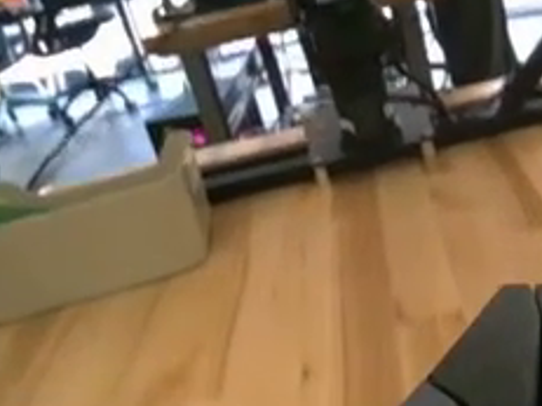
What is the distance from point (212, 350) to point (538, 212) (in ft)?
0.863

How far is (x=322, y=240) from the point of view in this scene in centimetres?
64.4

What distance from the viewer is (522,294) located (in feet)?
0.325

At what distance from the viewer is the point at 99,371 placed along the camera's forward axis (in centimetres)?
56.5

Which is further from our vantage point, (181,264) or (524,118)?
(524,118)

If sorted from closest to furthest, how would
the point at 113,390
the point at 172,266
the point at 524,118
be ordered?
the point at 113,390 < the point at 172,266 < the point at 524,118

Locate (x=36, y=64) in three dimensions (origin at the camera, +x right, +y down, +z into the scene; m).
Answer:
(-1.097, -0.676, 4.082)

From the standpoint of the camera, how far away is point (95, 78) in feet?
13.174

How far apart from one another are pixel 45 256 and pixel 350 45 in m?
0.314

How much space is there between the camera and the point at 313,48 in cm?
71.9

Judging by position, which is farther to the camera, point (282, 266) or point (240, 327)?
point (282, 266)

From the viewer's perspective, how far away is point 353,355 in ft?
1.574

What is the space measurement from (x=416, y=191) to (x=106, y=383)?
0.972ft

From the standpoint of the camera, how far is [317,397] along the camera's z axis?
455 mm

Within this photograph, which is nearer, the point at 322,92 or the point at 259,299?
the point at 259,299

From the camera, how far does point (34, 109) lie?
4145 mm

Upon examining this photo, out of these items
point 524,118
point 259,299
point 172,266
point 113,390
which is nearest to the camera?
point 113,390

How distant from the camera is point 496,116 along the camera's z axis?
28.87 inches

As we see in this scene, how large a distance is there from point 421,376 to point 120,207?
0.299m

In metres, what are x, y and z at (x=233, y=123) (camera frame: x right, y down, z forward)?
(-0.092, -0.220, 2.183)

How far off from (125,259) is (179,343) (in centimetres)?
12.0

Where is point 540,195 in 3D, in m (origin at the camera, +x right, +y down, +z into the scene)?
(0.219, -0.006, 0.595)

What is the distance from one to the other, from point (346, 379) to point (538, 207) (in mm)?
224
